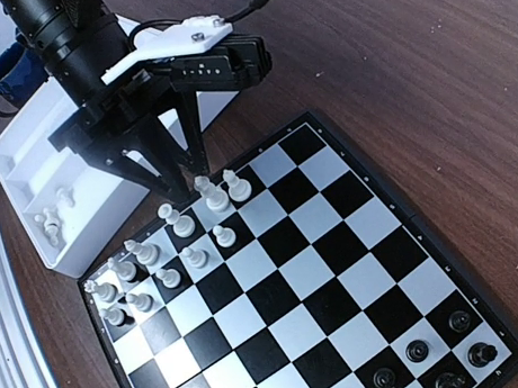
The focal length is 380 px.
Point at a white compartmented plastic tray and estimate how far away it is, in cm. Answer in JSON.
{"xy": [32, 171], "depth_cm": 41.5}
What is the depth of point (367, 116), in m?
0.35
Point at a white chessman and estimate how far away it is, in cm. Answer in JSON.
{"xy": [148, 254], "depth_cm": 31.2}
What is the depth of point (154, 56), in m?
0.19
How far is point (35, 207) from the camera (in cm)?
36.5
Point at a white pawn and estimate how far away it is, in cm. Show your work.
Location: (182, 224)
Endpoints: (158, 211), (193, 232)
Apparent span = sqrt((193 - 158)**2 + (232 - 211)**2) = 41 px
Physical span ~ 3.5 cm
Distance from the camera = focal length * physical span / apparent span = 380 * 3.5 / 41 = 32.4 cm
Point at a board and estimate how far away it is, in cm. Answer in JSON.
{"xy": [335, 277], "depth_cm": 27.7}
